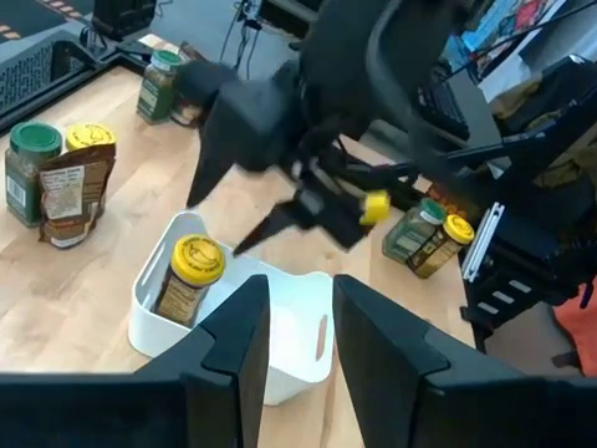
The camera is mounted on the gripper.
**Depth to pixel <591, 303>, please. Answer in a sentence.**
Pixel <591, 303> has a depth from the camera of 89.0 in.

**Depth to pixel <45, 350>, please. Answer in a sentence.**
Pixel <45, 350> has a depth from the camera of 13.3 in.

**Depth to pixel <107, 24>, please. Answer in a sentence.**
Pixel <107, 24> has a depth from the camera of 90.4 in.

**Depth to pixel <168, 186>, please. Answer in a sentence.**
Pixel <168, 186> has a depth from the camera of 21.9 in.

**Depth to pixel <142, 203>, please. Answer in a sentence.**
Pixel <142, 203> has a depth from the camera of 20.2 in.

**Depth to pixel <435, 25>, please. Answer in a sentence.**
Pixel <435, 25> has a depth from the camera of 7.3 in.

